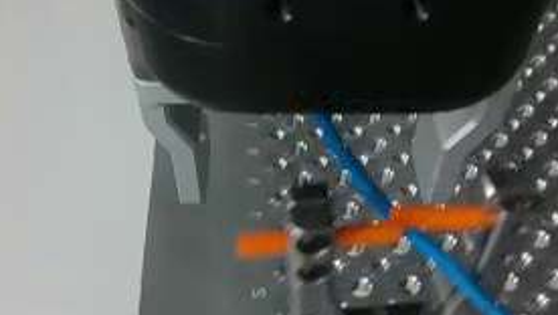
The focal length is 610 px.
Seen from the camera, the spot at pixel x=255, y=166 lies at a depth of 30.0 centimetres.
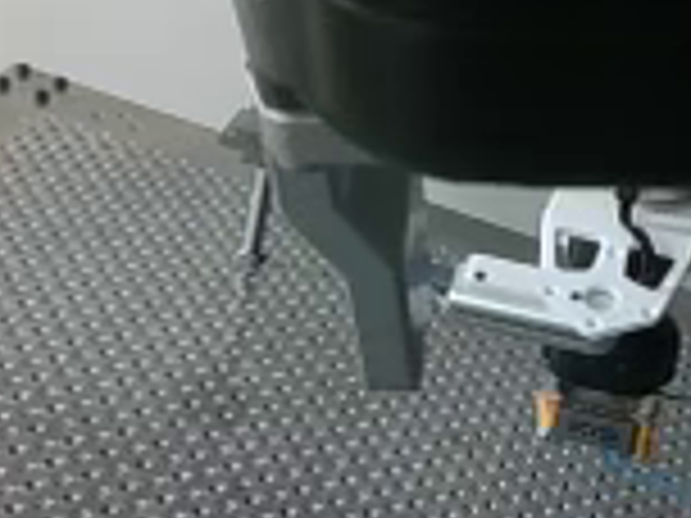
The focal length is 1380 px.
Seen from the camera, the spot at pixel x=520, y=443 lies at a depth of 83.1 centimetres.
